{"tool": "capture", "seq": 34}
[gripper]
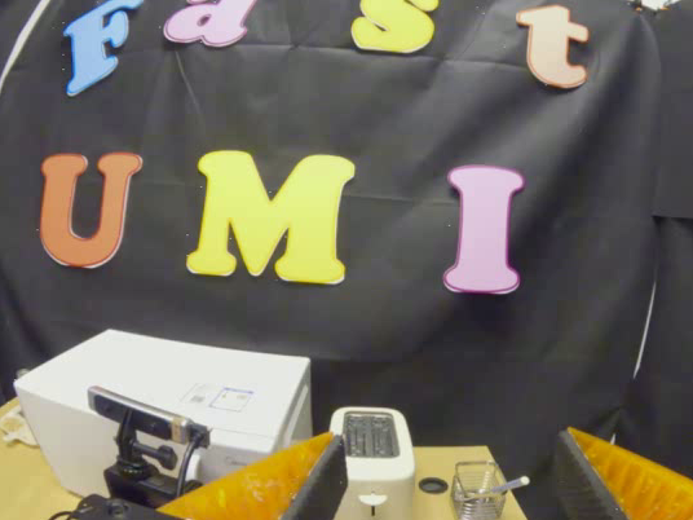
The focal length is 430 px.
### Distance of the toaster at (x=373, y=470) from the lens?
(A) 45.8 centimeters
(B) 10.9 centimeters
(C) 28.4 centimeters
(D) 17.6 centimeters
(A)

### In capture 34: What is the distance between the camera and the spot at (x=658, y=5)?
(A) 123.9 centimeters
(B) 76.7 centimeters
(B)

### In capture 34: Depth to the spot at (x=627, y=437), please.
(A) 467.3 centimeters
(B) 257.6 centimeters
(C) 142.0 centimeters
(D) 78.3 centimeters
(D)

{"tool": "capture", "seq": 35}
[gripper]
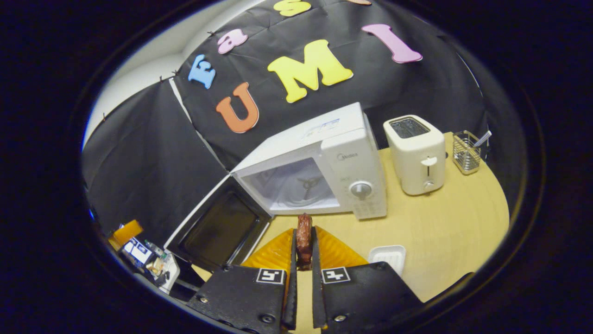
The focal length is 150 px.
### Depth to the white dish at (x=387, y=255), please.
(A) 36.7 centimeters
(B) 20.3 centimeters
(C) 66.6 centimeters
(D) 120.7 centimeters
(B)

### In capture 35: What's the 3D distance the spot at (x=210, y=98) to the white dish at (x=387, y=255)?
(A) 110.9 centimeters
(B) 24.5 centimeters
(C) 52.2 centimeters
(A)

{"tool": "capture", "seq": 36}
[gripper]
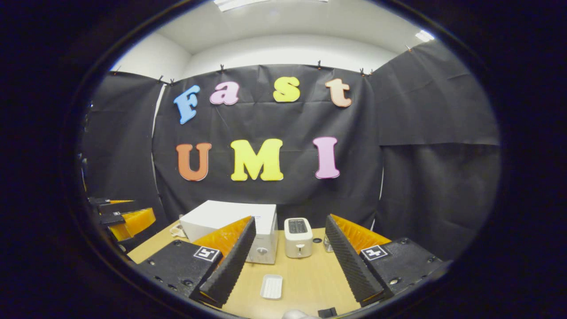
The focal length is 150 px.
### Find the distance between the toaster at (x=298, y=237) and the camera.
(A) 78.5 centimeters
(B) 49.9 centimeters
(B)

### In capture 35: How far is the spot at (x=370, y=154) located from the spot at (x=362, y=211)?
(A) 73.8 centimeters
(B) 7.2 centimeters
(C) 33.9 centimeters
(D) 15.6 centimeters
(D)

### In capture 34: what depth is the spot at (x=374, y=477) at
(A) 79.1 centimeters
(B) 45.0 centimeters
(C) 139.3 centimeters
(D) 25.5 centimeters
(B)

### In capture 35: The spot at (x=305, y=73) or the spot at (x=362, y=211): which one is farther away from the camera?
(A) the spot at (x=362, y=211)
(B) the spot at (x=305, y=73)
(B)

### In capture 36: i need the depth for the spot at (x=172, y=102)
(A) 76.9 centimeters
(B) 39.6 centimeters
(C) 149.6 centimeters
(A)

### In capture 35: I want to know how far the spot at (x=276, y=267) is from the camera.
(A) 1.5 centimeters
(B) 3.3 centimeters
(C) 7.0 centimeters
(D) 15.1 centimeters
(C)

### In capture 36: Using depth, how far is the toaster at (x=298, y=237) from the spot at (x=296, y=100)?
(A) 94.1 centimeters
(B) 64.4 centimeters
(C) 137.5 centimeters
(A)

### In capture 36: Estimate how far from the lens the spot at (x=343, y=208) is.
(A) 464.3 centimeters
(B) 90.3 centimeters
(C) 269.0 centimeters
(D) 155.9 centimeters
(B)

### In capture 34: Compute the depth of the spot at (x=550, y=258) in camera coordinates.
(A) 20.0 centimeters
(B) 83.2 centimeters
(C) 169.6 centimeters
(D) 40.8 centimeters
(B)

